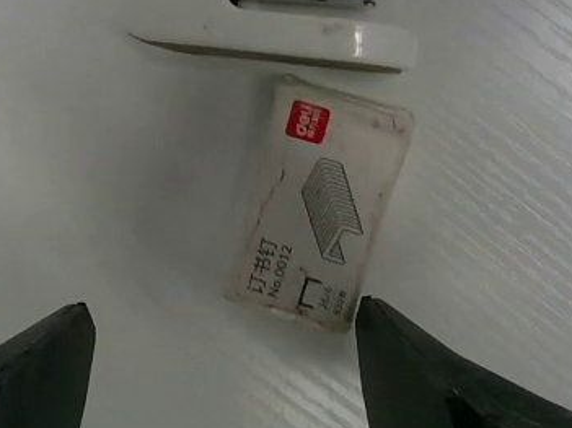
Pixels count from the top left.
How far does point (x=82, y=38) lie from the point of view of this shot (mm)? I'd estimate 161 millimeters.
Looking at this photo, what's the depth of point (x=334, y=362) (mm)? It's about 164 millimeters away.
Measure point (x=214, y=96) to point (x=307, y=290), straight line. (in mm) About 52 millimeters apart.
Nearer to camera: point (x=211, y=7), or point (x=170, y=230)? Closer: point (x=211, y=7)
